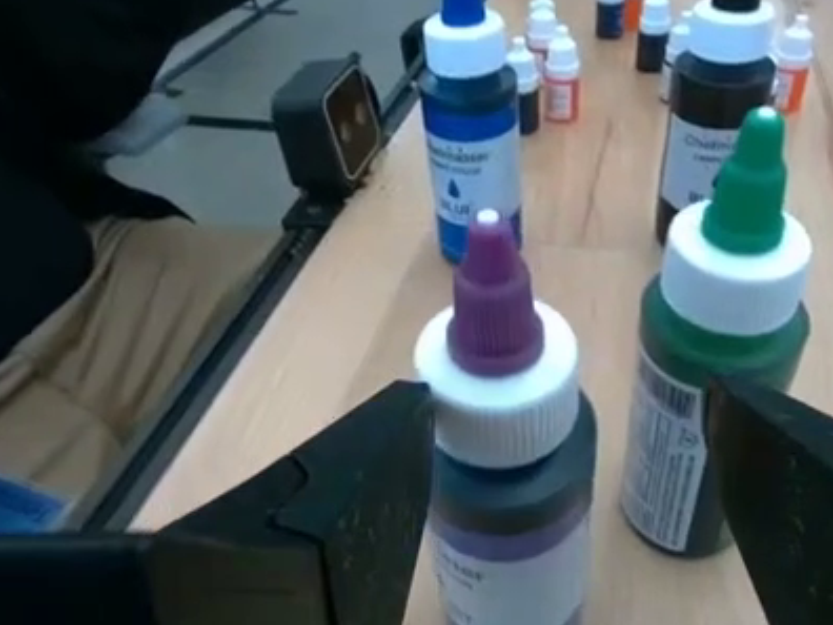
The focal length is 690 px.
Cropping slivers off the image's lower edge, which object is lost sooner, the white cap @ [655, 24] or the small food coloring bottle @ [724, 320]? The small food coloring bottle
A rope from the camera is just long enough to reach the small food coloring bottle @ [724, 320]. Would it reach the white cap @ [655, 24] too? No
